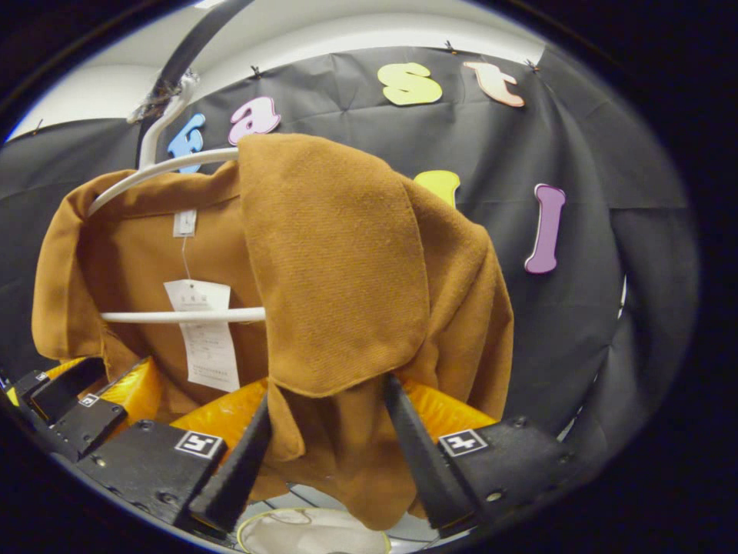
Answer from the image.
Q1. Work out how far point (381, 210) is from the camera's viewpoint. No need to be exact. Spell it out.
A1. four inches

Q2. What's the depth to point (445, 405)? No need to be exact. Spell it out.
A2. four inches

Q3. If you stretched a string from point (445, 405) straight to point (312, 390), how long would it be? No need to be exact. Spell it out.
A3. two inches

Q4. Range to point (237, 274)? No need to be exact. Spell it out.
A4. five inches

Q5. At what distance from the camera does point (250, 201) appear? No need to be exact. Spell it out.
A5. three inches

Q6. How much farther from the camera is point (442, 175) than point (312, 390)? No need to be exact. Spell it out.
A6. nineteen inches

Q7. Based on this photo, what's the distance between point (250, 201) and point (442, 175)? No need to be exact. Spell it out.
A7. twenty-four inches

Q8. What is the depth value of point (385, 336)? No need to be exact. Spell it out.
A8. four inches

